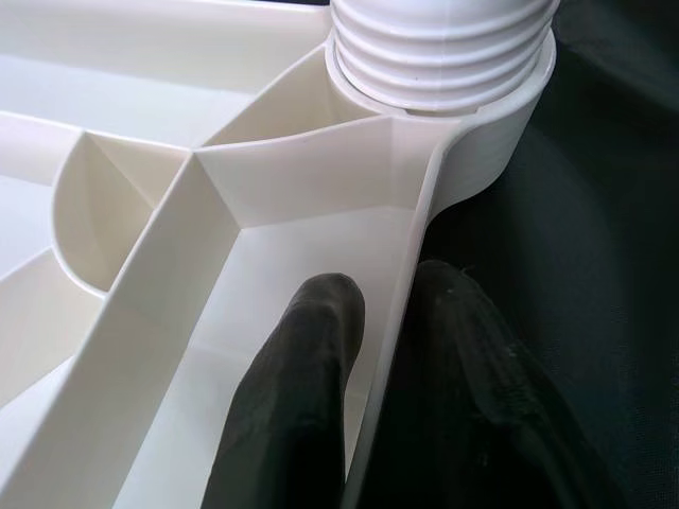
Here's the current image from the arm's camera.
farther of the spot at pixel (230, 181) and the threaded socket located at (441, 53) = The spot at pixel (230, 181).
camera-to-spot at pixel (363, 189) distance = 13.7 centimeters.
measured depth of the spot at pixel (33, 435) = 8.8 centimeters.
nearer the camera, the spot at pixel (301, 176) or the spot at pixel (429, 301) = The spot at pixel (429, 301).
